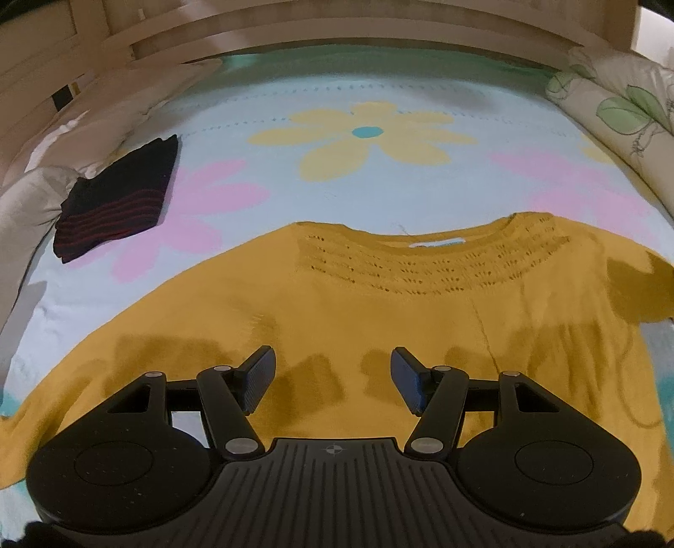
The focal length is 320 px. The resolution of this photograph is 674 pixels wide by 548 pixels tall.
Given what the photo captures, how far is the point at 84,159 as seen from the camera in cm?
40.1

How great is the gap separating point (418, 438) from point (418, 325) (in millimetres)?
167

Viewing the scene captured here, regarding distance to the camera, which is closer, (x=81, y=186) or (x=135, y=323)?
(x=135, y=323)

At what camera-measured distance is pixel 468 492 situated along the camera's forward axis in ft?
0.151

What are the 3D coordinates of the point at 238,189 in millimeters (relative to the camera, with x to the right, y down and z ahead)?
(-115, -112, 350)

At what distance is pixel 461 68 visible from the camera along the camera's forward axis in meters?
0.633

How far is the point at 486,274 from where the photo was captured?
0.812 feet

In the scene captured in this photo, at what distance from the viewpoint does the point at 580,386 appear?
0.586 feet

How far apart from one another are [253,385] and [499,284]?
218mm

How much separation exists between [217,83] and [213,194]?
499 mm

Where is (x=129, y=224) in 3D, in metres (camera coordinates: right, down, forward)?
(-0.251, -0.072, 0.319)

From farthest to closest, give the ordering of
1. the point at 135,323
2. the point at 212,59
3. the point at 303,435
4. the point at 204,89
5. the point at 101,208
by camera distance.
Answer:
the point at 212,59, the point at 204,89, the point at 101,208, the point at 135,323, the point at 303,435

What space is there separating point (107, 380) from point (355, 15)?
1001mm

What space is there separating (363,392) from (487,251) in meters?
0.172

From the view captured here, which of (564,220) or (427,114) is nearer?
(564,220)

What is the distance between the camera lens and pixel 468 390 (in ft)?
0.296

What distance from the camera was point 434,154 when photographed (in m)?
0.374

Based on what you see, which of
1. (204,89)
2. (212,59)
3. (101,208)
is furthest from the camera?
(212,59)

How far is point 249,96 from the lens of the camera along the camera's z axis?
545 millimetres

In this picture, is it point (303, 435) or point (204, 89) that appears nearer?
point (303, 435)

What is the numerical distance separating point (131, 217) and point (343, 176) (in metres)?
0.268

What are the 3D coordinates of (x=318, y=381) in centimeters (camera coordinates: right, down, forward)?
(-1.1, 6.5, 20.2)

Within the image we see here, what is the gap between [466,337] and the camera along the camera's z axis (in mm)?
216
